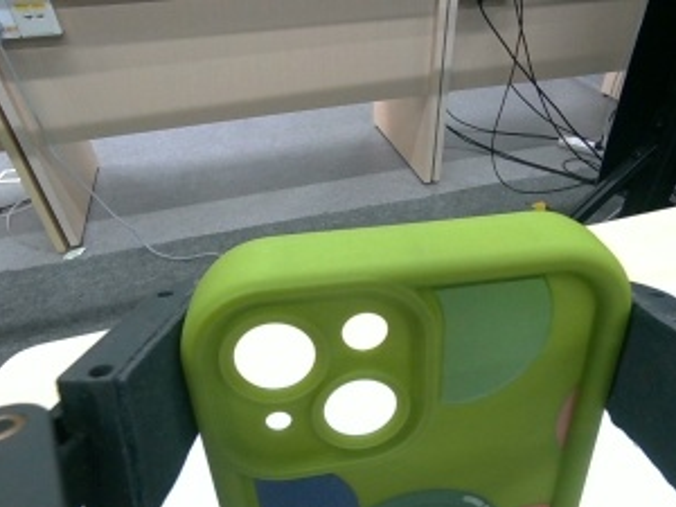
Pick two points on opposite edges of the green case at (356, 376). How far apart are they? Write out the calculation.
Physical size ≈ 6.8 cm
Endpoints: (185, 376), (611, 376)
Size in the image = 611 - 185 = 426 px
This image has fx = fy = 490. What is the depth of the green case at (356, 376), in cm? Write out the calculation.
Distance = focal length × physical size / size in the image = 490 × 6.8 / 426 = 7.8 cm
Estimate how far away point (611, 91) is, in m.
2.250
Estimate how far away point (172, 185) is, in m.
1.865
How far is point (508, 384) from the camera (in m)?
0.077
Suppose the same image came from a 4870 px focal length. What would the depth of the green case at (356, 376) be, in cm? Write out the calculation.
Distance = focal length × physical size / size in the image = 4870 × 6.8 / 426 = 77.7 cm
